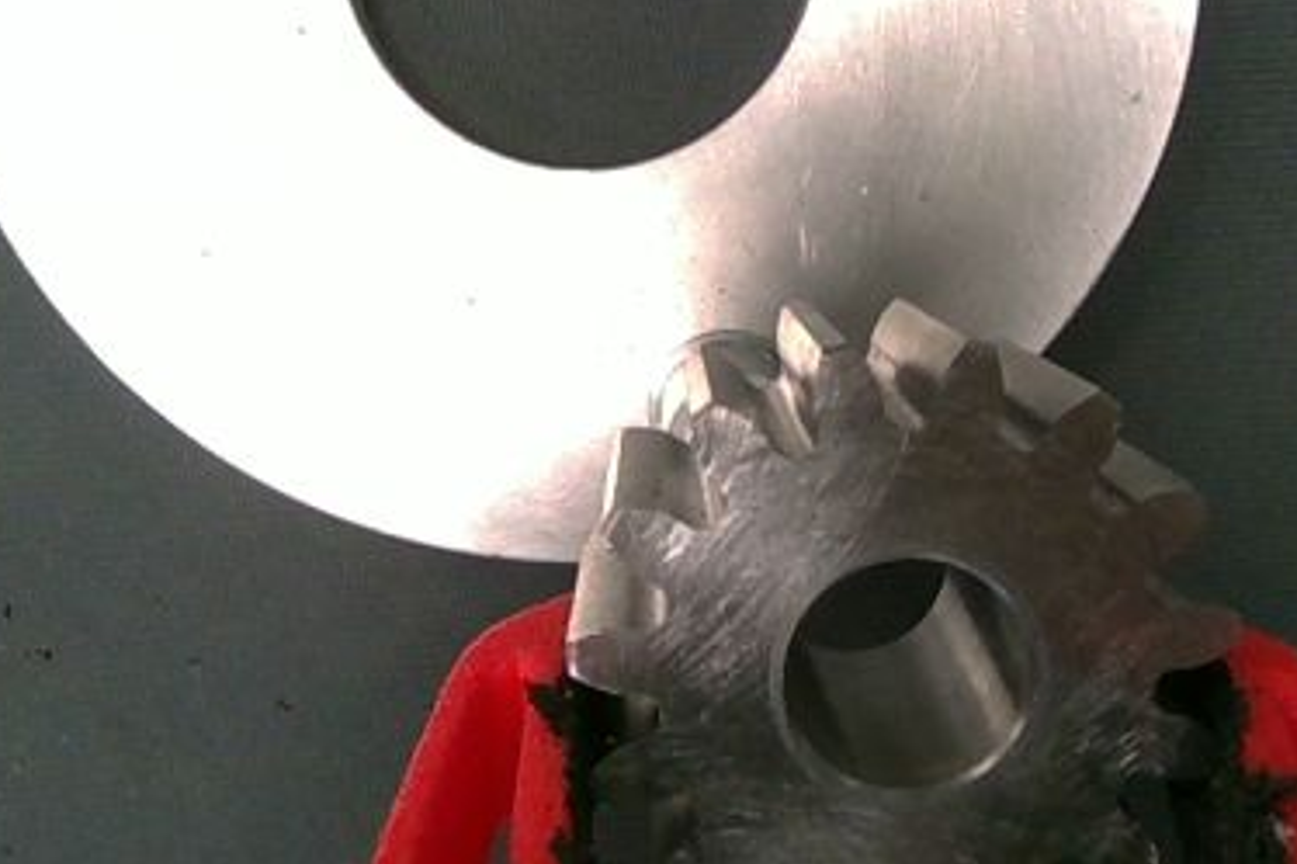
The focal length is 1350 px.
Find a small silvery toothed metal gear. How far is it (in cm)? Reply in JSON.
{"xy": [941, 692], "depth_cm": 9.2}
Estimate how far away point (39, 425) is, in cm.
14.8
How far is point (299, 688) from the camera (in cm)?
15.4
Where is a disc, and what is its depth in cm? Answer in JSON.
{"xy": [400, 320], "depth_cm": 14.4}
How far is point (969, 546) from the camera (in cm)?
8.1
